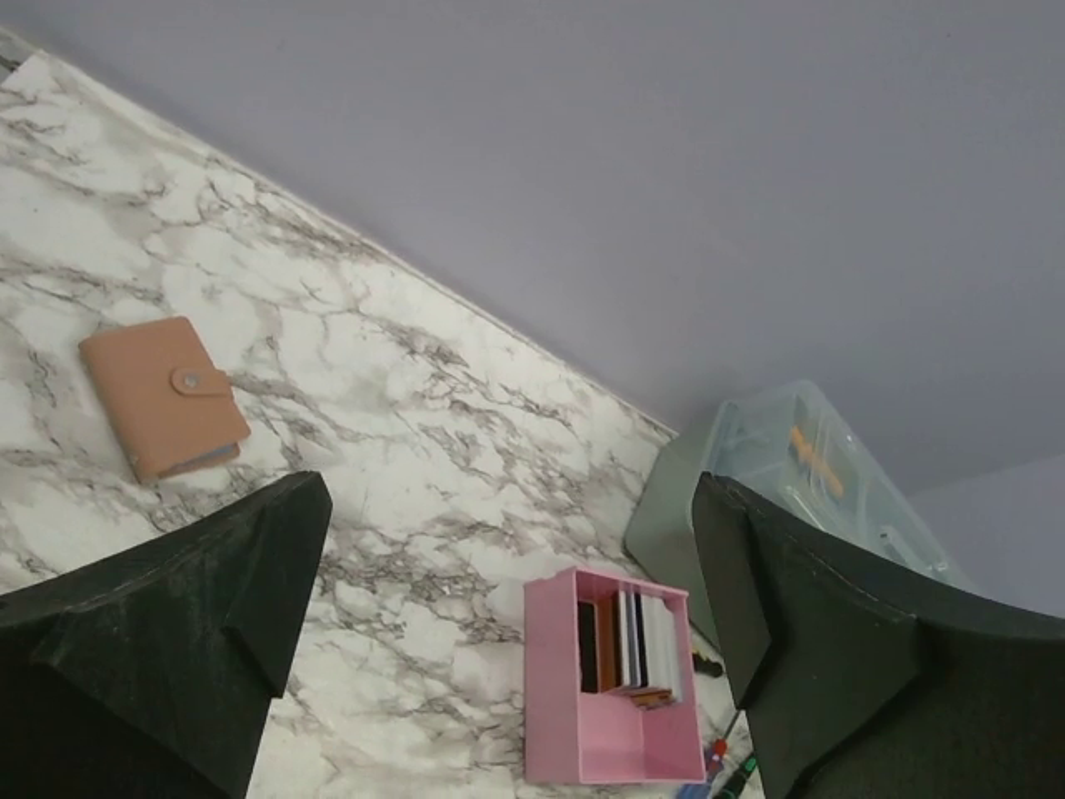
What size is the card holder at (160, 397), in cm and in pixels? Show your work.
Real size ≈ 11.2 cm
Edges: (136, 324), (199, 467)
Apparent size = √((199 − 136)² + (467 − 324)²) = 156 px
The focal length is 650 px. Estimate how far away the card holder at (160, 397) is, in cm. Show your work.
Distance from the camera = focal length × real size / apparent size = 650 × 11.2 / 156 = 46.7 cm
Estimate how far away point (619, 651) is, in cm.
59.3
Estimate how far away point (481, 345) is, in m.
0.71
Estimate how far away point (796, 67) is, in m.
0.49
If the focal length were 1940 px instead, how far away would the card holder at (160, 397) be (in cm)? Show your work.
Distance from the camera = focal length × real size / apparent size = 1940 × 11.2 / 156 = 139.3 cm
